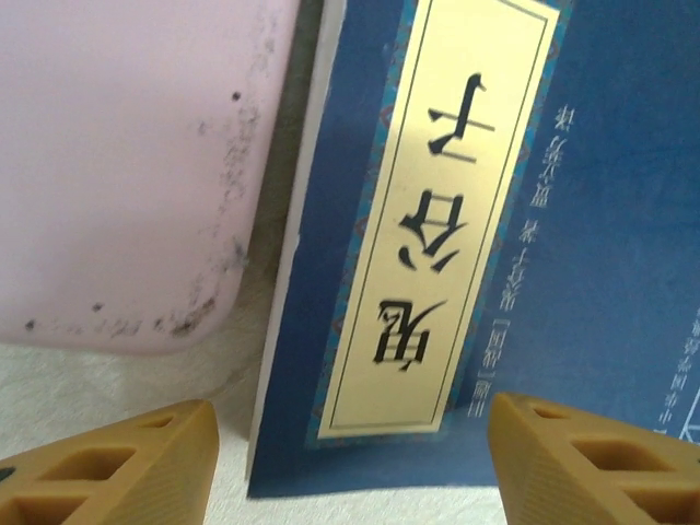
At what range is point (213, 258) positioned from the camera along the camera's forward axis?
3.07 inches

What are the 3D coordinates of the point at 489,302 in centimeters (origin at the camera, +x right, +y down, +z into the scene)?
(3.2, 1.0, 9.5)

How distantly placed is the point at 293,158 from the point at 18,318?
2.29 inches

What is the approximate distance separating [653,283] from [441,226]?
65 millimetres

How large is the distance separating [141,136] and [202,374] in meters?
0.06

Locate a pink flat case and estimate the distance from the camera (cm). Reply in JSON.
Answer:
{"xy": [131, 153], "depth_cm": 7.0}

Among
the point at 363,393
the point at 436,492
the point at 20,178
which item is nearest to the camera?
the point at 20,178

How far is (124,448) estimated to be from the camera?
7.1 cm

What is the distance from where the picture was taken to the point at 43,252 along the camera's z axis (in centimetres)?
7.1

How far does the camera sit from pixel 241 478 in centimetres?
10.7

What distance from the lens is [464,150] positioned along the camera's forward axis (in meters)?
0.08

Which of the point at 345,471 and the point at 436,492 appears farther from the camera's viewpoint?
the point at 436,492

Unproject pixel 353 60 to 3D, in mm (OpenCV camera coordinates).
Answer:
(1, -33, 70)

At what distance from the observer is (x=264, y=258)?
0.09m

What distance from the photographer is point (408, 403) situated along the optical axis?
3.74 inches

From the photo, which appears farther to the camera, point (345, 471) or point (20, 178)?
point (345, 471)

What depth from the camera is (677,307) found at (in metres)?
0.11

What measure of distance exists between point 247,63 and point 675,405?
140 millimetres
